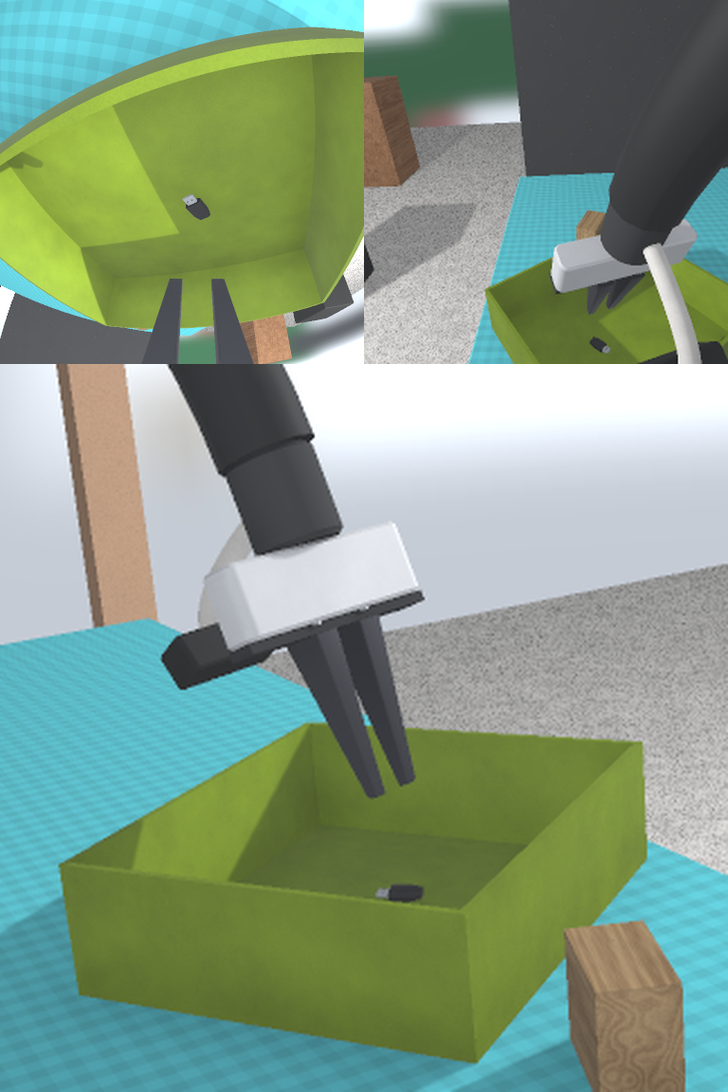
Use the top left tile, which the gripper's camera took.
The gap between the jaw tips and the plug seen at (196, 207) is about 6 cm.
